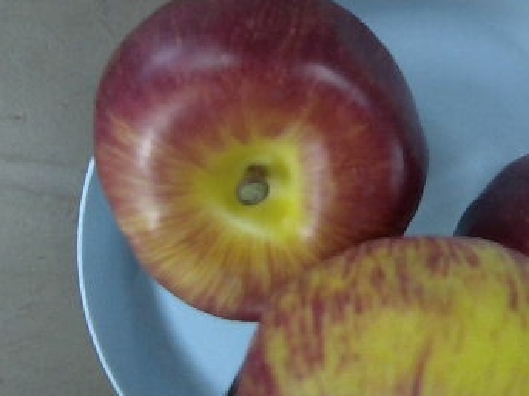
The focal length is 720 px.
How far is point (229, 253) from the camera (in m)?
0.149
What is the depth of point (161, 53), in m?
0.145
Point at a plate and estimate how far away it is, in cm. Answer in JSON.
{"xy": [517, 68], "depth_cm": 20.7}
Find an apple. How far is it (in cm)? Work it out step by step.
Pixel: (259, 147)
Opposite edges: (116, 217), (389, 55)
Size in pixels = sqrt((389 - 116)^2 + (217 - 55)^2) = 317 px
True size ≈ 6.8 cm
Depth = focal length * true size / size in pixels = 720 * 6.8 / 317 = 15.4 cm
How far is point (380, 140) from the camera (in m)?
0.147
